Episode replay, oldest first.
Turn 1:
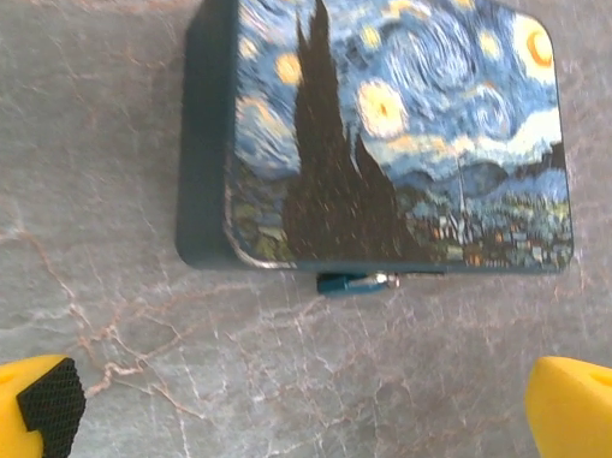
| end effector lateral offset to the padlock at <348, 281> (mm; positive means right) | +21 |
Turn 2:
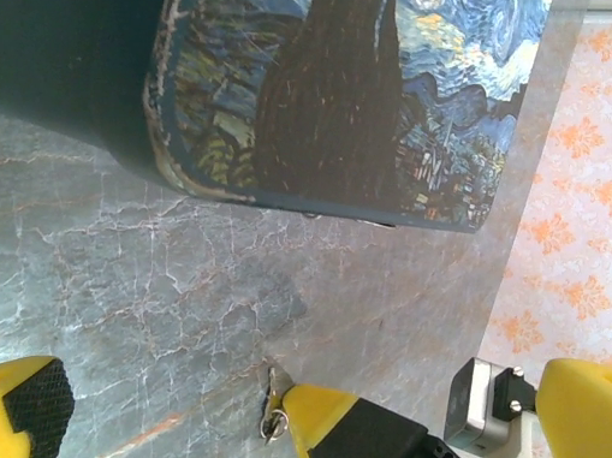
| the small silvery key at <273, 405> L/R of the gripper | left |
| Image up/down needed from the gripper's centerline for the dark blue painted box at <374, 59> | up |
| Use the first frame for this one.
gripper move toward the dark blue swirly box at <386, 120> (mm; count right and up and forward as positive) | +32, +22, +108 |
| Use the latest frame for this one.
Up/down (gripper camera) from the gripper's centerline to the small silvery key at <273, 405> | down |
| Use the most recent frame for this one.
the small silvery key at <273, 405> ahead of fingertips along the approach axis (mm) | 106 |
